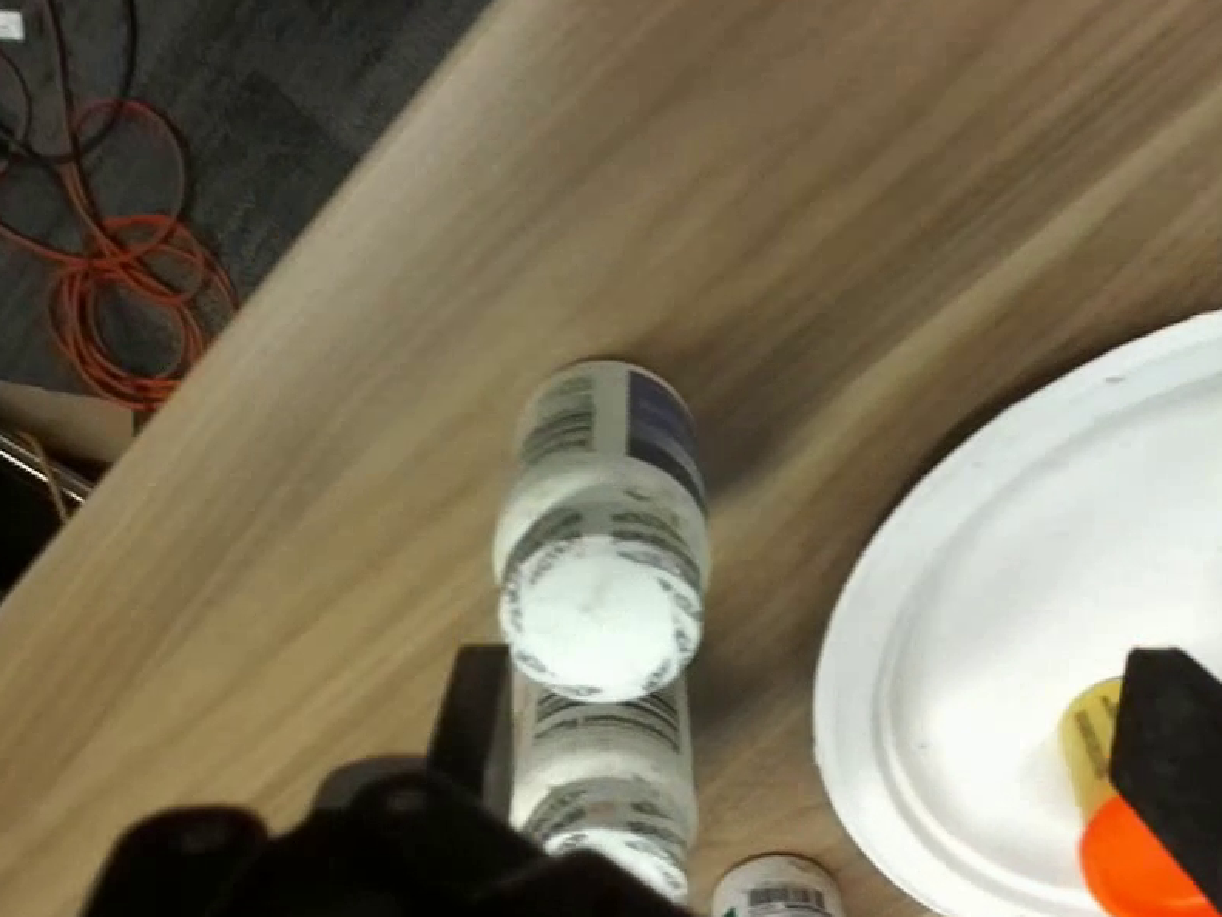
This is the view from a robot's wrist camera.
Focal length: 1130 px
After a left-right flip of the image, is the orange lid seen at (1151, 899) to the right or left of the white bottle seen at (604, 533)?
left
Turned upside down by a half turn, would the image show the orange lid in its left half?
yes
